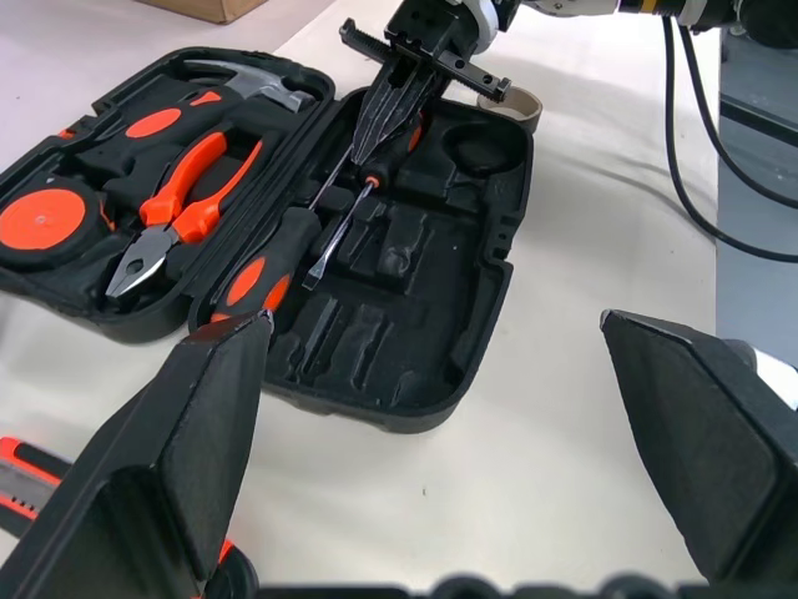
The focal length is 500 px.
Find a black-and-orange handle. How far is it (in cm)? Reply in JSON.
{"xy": [258, 287], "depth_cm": 23.9}
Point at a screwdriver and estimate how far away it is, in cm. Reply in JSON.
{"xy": [378, 174], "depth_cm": 30.6}
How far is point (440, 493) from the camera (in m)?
0.214
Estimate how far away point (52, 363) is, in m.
0.240
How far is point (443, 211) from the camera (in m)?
0.307
